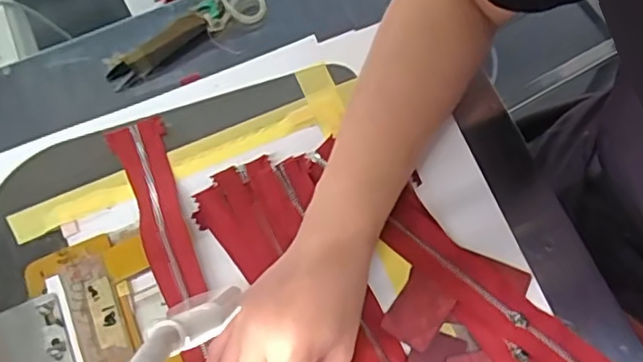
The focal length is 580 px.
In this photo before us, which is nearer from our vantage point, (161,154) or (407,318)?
(407,318)

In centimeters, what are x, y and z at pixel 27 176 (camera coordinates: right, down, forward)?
(-21.8, -0.2, 46.7)

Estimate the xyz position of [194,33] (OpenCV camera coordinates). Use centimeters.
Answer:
(-9.8, -11.5, 48.9)

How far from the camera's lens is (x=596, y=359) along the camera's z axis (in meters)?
0.35

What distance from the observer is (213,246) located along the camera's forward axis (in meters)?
0.42

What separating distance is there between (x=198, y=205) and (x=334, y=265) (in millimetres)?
125

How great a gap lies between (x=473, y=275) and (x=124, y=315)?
23.6cm

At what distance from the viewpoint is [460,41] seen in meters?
0.38

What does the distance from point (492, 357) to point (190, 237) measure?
0.23 metres

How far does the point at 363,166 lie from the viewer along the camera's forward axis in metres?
0.36

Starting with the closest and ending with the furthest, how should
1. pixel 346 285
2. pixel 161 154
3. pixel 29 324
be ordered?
pixel 346 285 < pixel 29 324 < pixel 161 154

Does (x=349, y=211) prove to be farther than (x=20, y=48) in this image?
No

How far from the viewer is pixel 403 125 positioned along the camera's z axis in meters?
0.37

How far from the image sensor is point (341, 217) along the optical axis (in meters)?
0.36

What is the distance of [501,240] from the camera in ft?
1.32

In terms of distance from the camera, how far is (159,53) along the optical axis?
1.591ft

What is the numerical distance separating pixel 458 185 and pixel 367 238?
8.9 cm

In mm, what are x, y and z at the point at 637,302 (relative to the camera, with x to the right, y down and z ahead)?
(245, 94, 421)

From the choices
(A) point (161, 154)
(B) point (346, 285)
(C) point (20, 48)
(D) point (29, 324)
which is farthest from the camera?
(C) point (20, 48)

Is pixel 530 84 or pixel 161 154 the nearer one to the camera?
pixel 161 154

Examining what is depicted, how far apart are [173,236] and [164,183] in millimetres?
43

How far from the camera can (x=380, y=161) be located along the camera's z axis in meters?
0.36

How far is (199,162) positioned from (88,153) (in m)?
0.09
